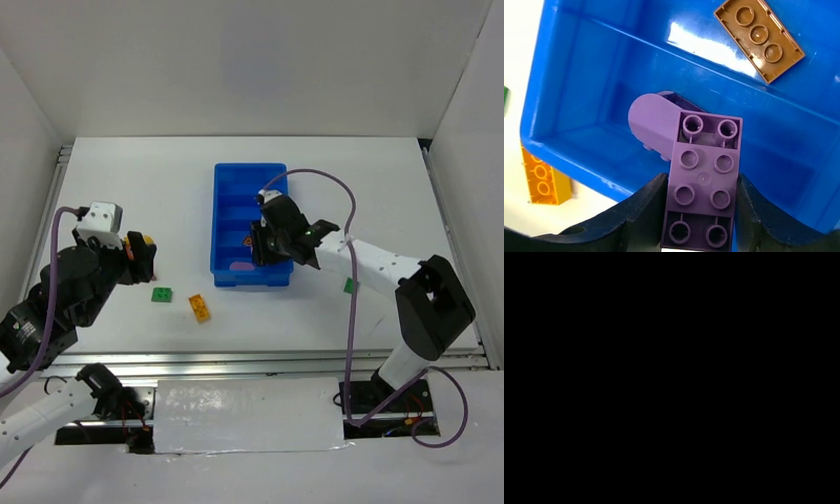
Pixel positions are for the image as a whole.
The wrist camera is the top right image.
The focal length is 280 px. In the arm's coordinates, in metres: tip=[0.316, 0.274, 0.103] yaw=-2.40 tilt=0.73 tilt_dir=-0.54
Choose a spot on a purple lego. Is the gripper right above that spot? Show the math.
Purple lego: at (703, 182)
Where the gripper would land: (699, 179)
Error right in the picture ≈ 0.008 m
Error up in the picture ≈ 0.006 m
Picture right, in the arm's axes = (cos(yaw), sin(yaw)) = (cos(-2.40), sin(-2.40)) = (-0.737, -0.675)
Picture up, in the arm's axes = (-sin(yaw), cos(yaw)) = (0.675, -0.737)
Move = error right · picture right + error up · picture up = 0.008 · (-0.737, -0.675) + 0.006 · (0.675, -0.737) = (-0.002, -0.010) m
Goal = tip + move = (0.316, 0.274) + (-0.002, -0.010) = (0.314, 0.264) m
Length of the move = √((-0.002)² + (-0.010)²) = 0.010 m
Lined up (within 0.02 m)? 0.010 < 0.02, so yes
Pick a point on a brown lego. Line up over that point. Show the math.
Brown lego: at (760, 32)
Where the gripper would land: (699, 179)
Error right in the picture ≈ 0.023 m
Error up in the picture ≈ 0.087 m
Picture right, in the arm's axes = (cos(yaw), sin(yaw)) = (cos(-2.40), sin(-2.40)) = (-0.737, -0.675)
Picture up, in the arm's axes = (-sin(yaw), cos(yaw)) = (0.675, -0.737)
Move = error right · picture right + error up · picture up = 0.023 · (-0.737, -0.675) + 0.087 · (0.675, -0.737) = (0.042, -0.080) m
Goal = tip + move = (0.316, 0.274) + (0.042, -0.080) = (0.358, 0.194) m
Length of the move = √(0.042² + (-0.080)²) = 0.090 m
Lined up already (within 0.02 m)? 0.090 ≥ 0.02, so no
